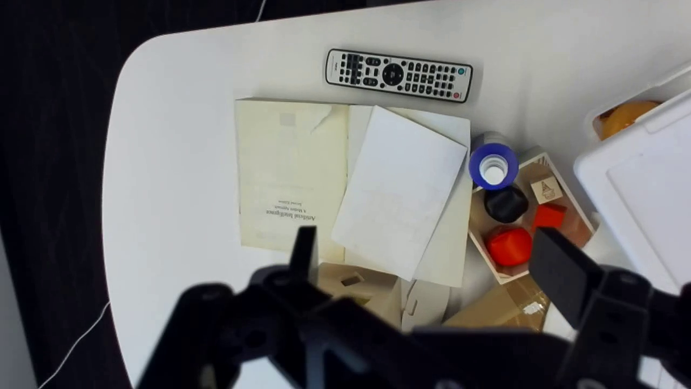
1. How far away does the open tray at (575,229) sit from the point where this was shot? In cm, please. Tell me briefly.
Estimated at 53.0 centimetres.
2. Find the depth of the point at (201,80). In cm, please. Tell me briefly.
Looks like 67.3 centimetres.
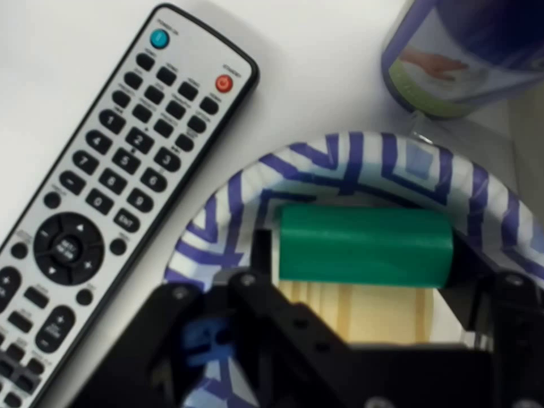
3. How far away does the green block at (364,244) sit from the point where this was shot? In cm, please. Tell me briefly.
Estimated at 14.5 centimetres.
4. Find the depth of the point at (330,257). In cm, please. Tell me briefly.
Looks like 14.6 centimetres.
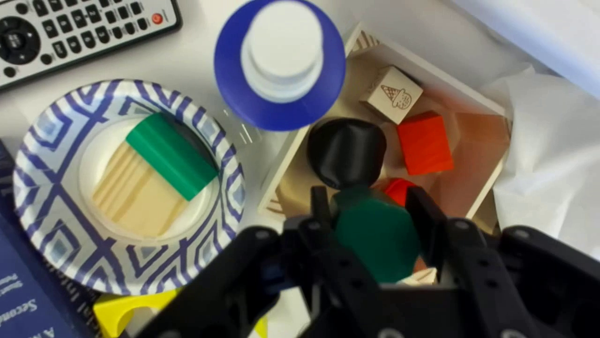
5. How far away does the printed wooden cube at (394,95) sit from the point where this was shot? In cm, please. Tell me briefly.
Estimated at 24.8 centimetres.
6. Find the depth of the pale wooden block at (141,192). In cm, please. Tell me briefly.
Looks like 26.5 centimetres.
